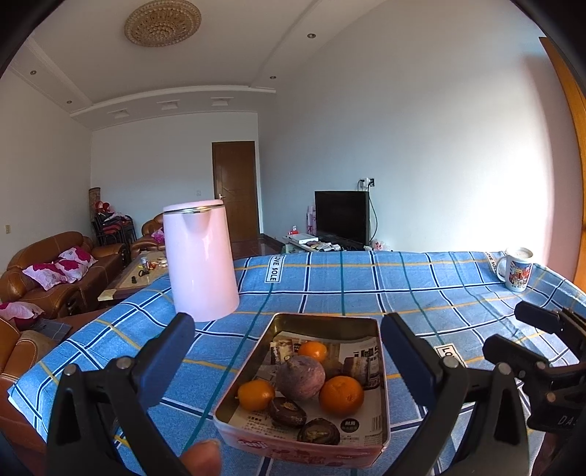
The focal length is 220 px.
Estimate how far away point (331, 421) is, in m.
0.178
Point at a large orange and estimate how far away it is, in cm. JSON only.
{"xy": [342, 394], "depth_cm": 18.0}
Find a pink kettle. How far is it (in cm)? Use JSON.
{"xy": [198, 250], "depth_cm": 36.1}
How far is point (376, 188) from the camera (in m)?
1.718
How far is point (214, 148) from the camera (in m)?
3.941
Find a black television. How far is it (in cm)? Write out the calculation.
Pixel: (342, 214)
Edge pixels: (341, 191), (342, 245)
Apparent size = sqrt((342 - 341)^2 + (245 - 191)^2) = 54 px
Real size ≈ 49.3 cm
Distance = focal length * real size / apparent size = 220 * 49.3 / 54 = 200.9 cm
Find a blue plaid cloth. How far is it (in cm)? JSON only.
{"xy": [450, 298], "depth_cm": 38.0}
